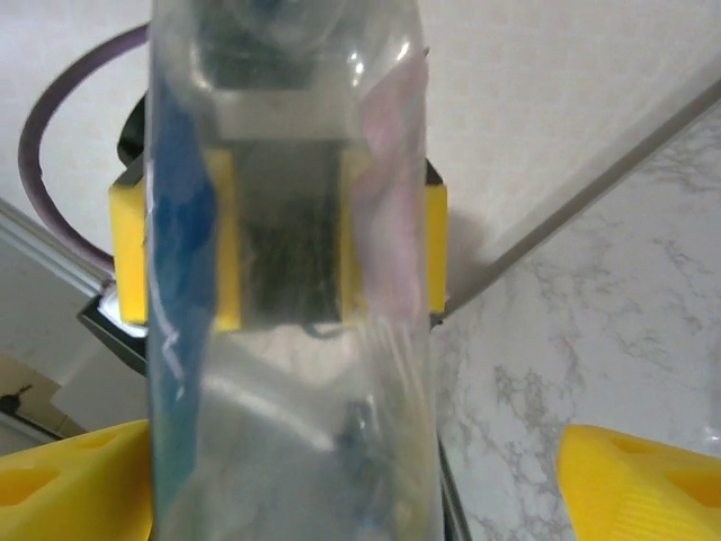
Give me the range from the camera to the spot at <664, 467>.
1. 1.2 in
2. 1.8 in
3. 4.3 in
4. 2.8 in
4. 2.8 in
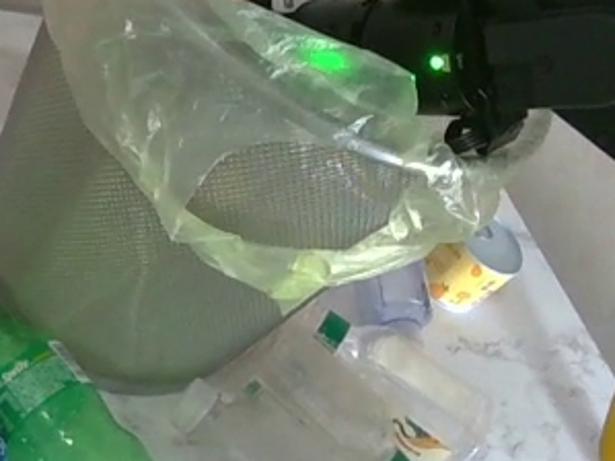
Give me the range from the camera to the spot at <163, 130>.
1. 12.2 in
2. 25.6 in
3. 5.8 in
1. 12.2 in
